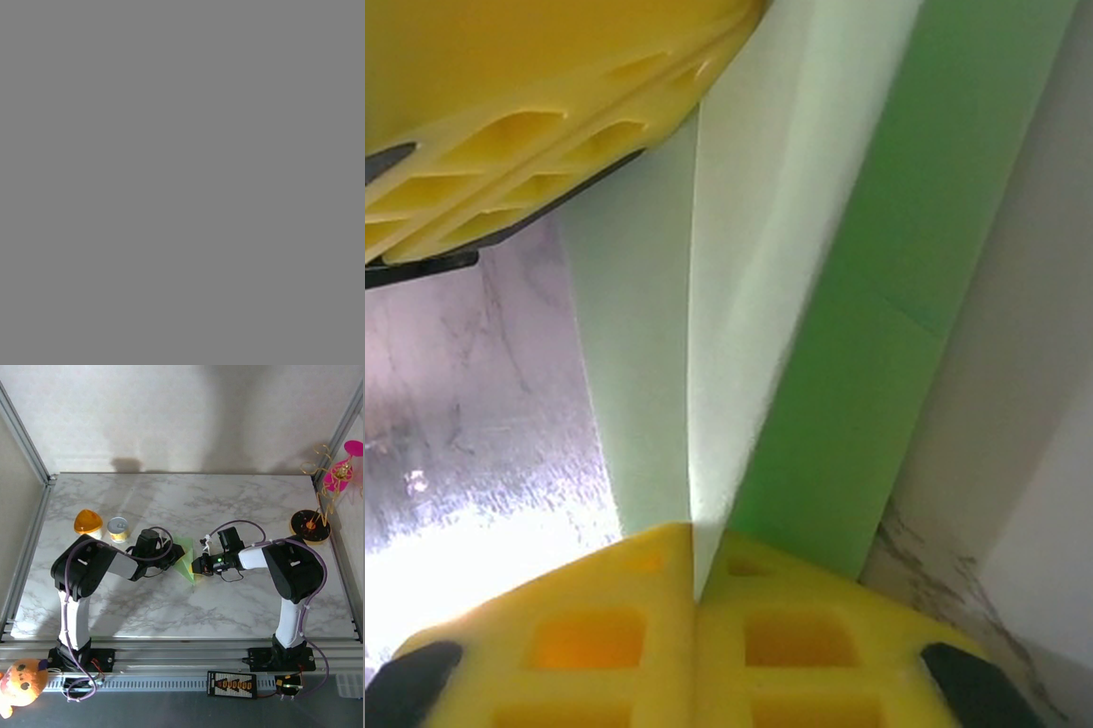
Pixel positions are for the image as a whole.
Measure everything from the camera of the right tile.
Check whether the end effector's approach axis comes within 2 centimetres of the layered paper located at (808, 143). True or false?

False.

